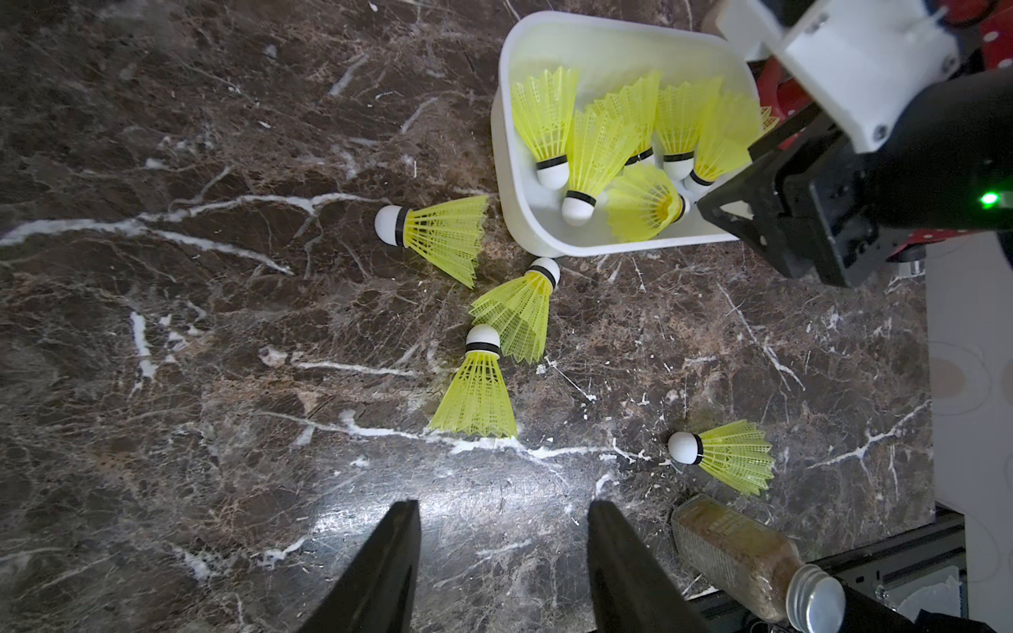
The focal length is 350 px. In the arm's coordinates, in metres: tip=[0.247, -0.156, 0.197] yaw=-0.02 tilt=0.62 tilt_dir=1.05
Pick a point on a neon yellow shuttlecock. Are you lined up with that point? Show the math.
Neon yellow shuttlecock: at (543, 97)
Where the gripper would land if lowered straight down: (422, 402)
Offset right in the image ≈ 0.080 m
Offset up in the image ≈ 0.214 m
Image right, in the arm's axes = (cos(yaw), sin(yaw)) = (cos(-0.02), sin(-0.02)) = (1.000, -0.020)
Image up, in the arm's axes = (-sin(yaw), cos(yaw)) = (0.020, 1.000)
Move = offset right × image right + offset up × image up = 0.080 × (1.000, -0.020) + 0.214 × (0.020, 1.000) = (0.084, 0.212) m
Target = tip + move = (0.247, -0.156) + (0.084, 0.212) = (0.331, 0.056) m
Distance to move = √(0.084² + 0.212²) = 0.228 m
Lined up (within 0.02 m)? 0.228 ≥ 0.02, so no
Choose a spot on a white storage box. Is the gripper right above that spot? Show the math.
White storage box: at (610, 49)
Where the gripper would land if lowered straight down: (422, 402)
Offset right in the image ≈ 0.131 m
Offset up in the image ≈ 0.255 m
Image right, in the arm's axes = (cos(yaw), sin(yaw)) = (cos(-0.02), sin(-0.02)) = (1.000, -0.020)
Image up, in the arm's axes = (-sin(yaw), cos(yaw)) = (0.020, 1.000)
Move = offset right × image right + offset up × image up = 0.131 × (1.000, -0.020) + 0.255 × (0.020, 1.000) = (0.136, 0.252) m
Target = tip + move = (0.247, -0.156) + (0.136, 0.252) = (0.383, 0.096) m
Distance to move = √(0.136² + 0.252²) = 0.286 m
Lined up (within 0.02 m)? 0.286 ≥ 0.02, so no
